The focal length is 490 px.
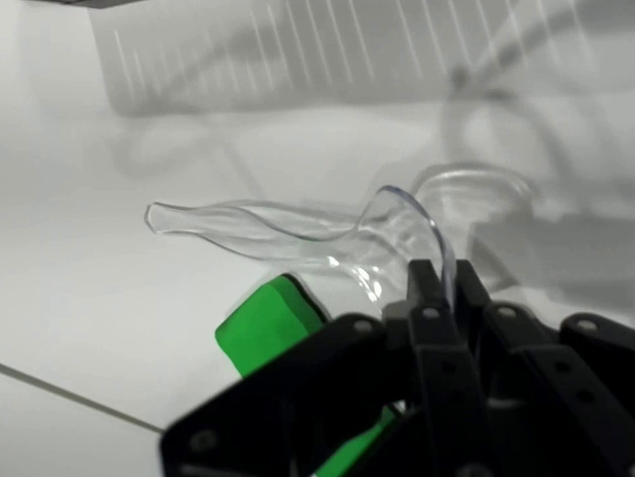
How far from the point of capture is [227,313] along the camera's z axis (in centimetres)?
28.2

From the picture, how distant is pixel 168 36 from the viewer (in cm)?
25.5

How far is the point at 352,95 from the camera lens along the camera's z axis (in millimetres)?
213

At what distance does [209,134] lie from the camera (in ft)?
0.84

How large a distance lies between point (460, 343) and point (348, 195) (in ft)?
0.42

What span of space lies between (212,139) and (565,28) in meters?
0.17

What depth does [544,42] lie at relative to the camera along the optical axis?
0.17 meters

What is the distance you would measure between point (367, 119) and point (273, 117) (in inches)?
1.94

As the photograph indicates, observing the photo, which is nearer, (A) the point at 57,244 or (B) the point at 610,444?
(B) the point at 610,444

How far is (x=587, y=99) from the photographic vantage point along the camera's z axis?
0.552ft

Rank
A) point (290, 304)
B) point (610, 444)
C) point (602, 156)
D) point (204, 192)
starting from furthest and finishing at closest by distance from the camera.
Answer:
point (204, 192) > point (290, 304) > point (602, 156) > point (610, 444)

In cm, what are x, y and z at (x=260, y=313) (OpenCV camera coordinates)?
(-2.8, 3.7, 24.6)

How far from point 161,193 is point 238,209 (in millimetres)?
55

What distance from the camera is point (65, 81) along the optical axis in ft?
0.99

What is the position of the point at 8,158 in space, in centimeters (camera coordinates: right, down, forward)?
(-21.1, -5.5, 34.8)

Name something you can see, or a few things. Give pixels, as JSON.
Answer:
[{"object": "see-through spoon", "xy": [333, 248]}]

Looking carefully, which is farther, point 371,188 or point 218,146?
point 218,146

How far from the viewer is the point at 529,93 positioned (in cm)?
17.7
